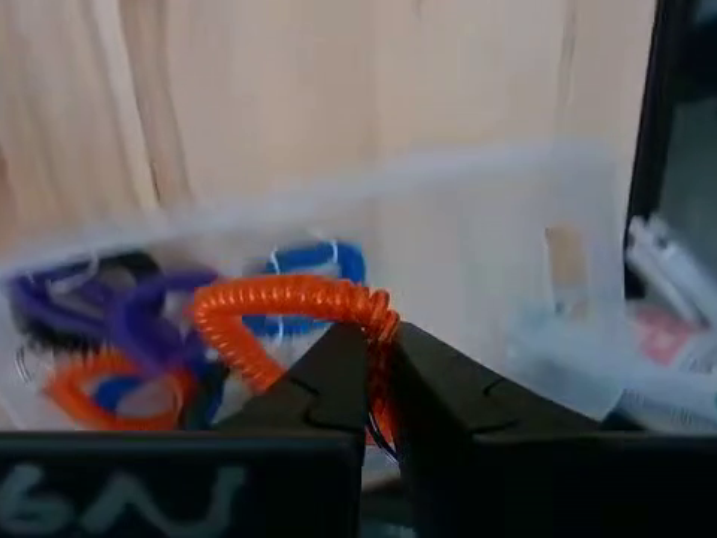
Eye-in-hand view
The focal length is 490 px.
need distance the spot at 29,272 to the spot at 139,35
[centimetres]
Just about 10 centimetres.
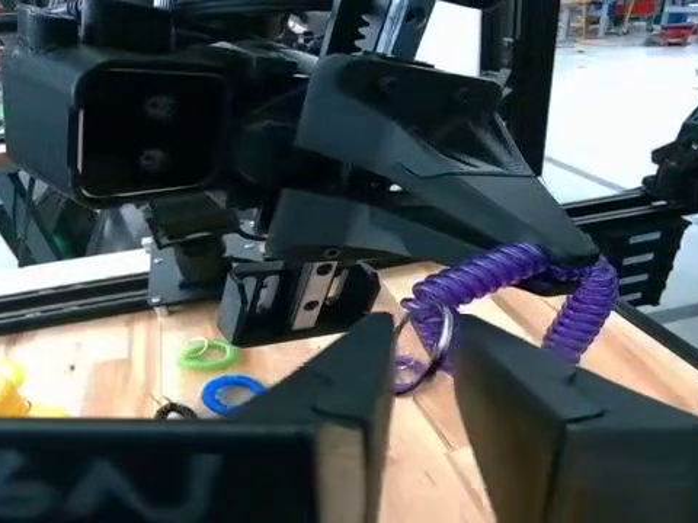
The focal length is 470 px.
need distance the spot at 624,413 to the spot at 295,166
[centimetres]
Just about 12 centimetres.
